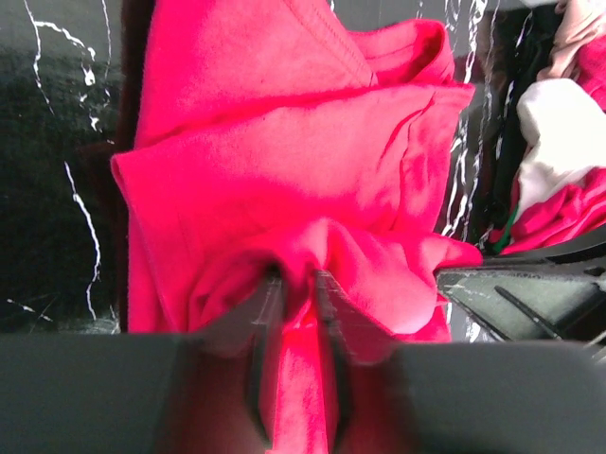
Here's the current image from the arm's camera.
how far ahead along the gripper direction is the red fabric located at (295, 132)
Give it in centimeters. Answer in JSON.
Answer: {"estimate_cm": 5.1}
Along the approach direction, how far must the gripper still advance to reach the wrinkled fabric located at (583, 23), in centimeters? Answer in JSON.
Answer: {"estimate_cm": 28.1}
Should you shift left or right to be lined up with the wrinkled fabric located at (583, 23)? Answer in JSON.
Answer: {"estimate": "right"}
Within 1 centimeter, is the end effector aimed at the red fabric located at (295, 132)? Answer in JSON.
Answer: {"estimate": false}
